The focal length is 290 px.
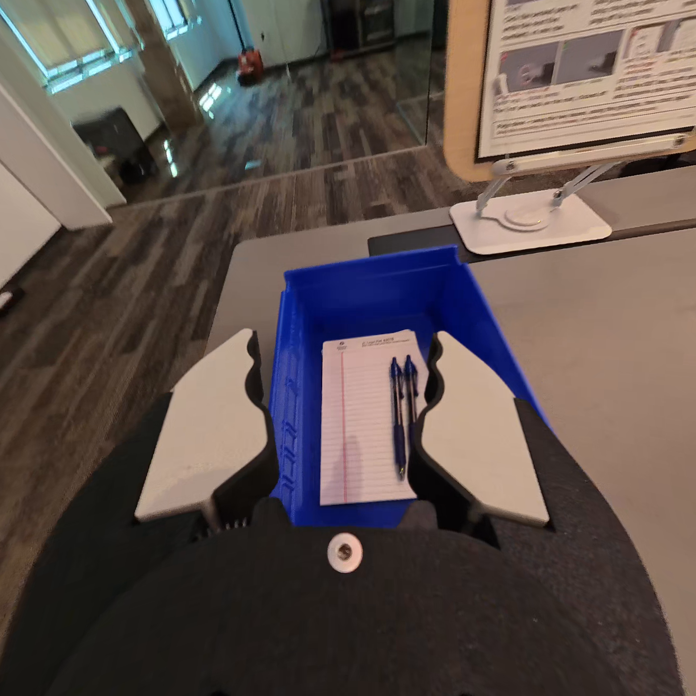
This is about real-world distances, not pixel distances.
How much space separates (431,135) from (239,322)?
2.975 metres

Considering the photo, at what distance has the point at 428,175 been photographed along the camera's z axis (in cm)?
216.1

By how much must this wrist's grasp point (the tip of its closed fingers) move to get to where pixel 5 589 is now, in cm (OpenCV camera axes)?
(-110.6, 78.8, 80.0)

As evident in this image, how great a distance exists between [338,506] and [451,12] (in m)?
0.525

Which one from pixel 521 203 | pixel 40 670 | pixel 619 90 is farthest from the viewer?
pixel 521 203

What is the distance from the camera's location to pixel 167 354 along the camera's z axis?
1.467m

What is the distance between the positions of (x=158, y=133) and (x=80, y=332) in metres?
3.871

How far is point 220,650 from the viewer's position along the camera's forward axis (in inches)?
1.54

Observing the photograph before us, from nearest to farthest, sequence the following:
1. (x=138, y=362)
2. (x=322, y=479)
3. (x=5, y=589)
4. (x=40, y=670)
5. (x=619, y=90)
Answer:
(x=40, y=670) → (x=322, y=479) → (x=619, y=90) → (x=5, y=589) → (x=138, y=362)

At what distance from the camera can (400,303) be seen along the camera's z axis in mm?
405

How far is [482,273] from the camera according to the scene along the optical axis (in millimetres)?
457

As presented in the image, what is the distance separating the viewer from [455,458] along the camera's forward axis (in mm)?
70

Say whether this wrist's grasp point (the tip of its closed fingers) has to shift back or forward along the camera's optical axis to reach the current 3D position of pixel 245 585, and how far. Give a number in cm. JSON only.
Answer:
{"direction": "back", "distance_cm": 9.9}

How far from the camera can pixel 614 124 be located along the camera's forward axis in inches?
13.74

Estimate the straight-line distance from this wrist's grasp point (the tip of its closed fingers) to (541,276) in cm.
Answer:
42.3

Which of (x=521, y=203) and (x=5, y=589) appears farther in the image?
(x=5, y=589)

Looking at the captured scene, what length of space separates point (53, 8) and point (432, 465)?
518.4cm

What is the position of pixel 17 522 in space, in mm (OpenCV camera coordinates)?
(-1210, 640, 1070)

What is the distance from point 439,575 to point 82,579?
0.059 m

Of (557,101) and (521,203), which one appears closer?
(557,101)

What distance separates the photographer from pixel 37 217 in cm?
234.3

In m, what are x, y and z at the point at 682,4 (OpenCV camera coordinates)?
(0.342, -0.351, 0.298)

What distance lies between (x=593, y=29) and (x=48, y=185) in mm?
3404

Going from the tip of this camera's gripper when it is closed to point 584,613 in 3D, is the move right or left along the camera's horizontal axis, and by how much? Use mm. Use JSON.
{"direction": "right", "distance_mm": 38}

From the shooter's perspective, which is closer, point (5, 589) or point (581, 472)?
point (581, 472)

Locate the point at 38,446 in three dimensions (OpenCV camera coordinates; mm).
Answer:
(-1336, 423, 1260)

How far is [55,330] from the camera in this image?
173.6 cm
